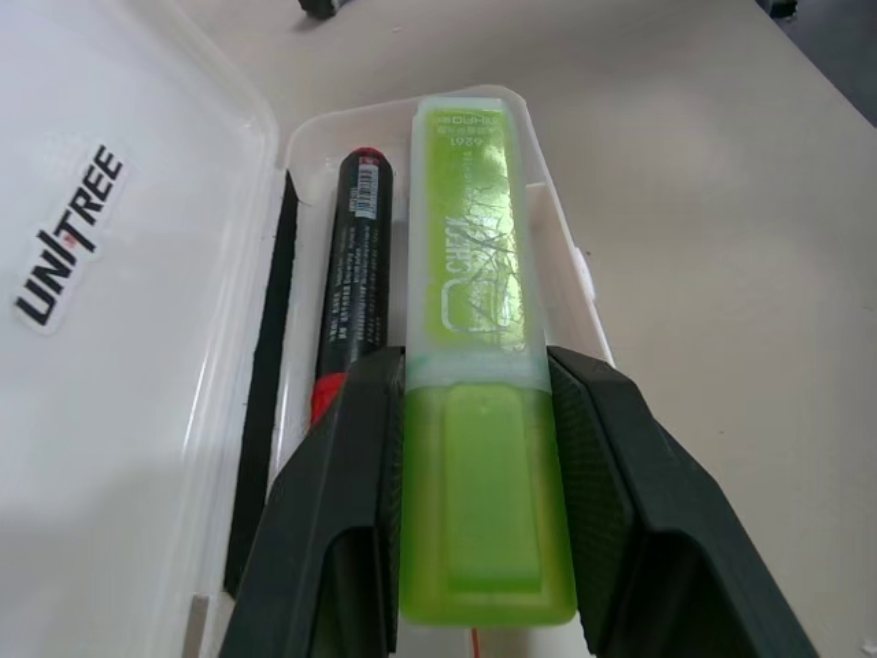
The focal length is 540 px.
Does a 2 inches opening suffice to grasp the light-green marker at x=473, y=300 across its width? Yes.
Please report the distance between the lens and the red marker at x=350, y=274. In camera coordinates, the red marker at x=350, y=274 has a depth of 5.7 inches.
